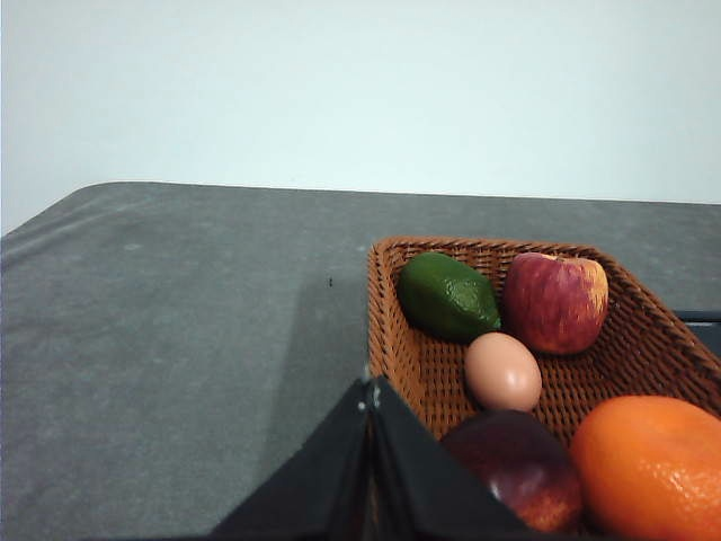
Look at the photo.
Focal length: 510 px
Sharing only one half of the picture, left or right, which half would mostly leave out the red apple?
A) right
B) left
B
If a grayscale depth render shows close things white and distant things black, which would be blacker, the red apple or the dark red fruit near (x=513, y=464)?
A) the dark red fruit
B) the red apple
B
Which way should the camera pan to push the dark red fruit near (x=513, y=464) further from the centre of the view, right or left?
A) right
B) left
B
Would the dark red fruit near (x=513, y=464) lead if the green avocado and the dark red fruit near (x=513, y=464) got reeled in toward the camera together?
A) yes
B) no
A
